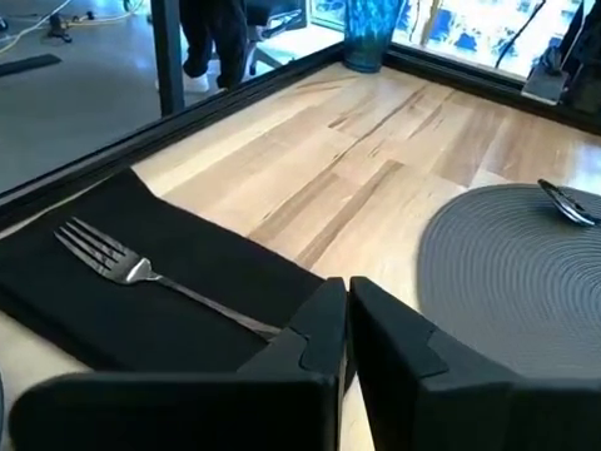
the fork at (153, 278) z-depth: 0.265 m
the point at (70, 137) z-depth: 1.869 m
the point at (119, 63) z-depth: 2.563 m
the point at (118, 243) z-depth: 0.284 m
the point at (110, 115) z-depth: 2.070 m
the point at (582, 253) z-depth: 0.365 m
